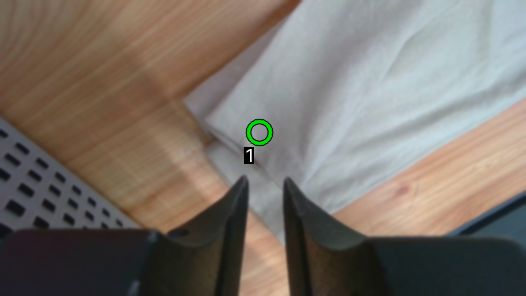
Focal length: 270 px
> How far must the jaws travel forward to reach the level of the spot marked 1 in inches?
1.1 inches
